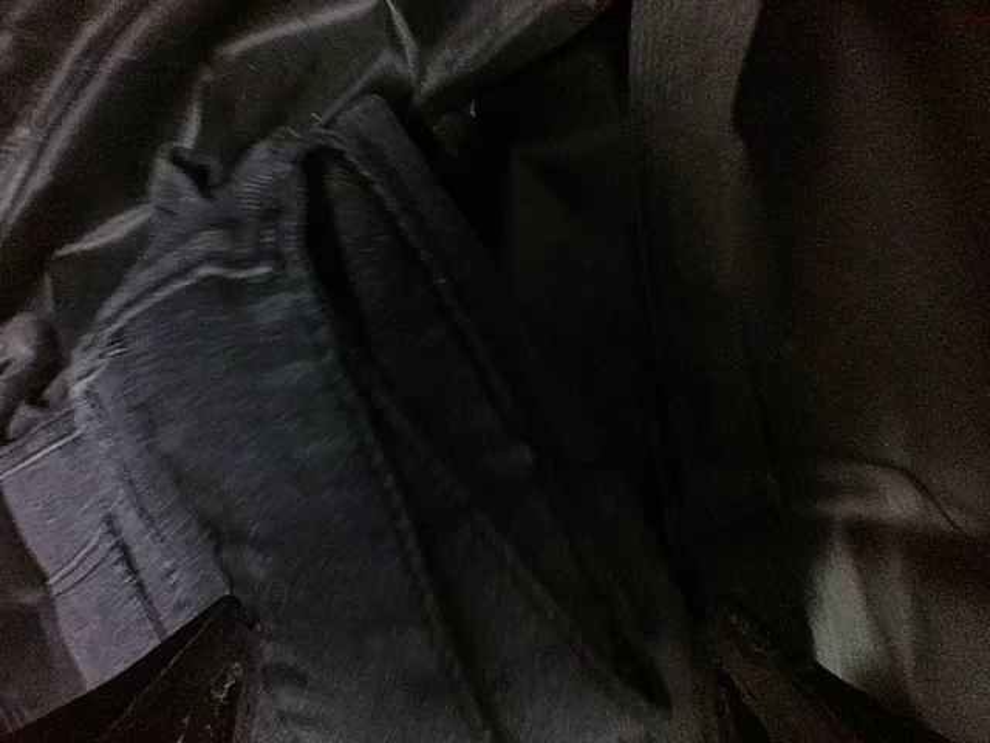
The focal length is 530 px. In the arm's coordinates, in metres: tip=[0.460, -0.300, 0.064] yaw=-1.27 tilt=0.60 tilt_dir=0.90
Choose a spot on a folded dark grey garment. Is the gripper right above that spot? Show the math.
Folded dark grey garment: at (310, 465)
Going straight down, the gripper lands at: (476, 636)
Gap right in the image ≈ -0.025 m
Gap up in the image ≈ 0.035 m
Image right, in the arm's axes = (cos(yaw), sin(yaw)) = (cos(-1.27), sin(-1.27)) = (0.296, -0.955)
Image up, in the arm's axes = (-sin(yaw), cos(yaw)) = (0.955, 0.296)
Move = gap right × image right + gap up × image up = -0.025 × (0.296, -0.955) + 0.035 × (0.955, 0.296) = (0.026, 0.034) m
Goal = tip + move = (0.460, -0.300) + (0.026, 0.034) = (0.486, -0.266) m
Length of the move = √(0.026² + 0.034²) = 0.043 m
Lined up (within 0.02 m)? 0.043 ≥ 0.02, so no
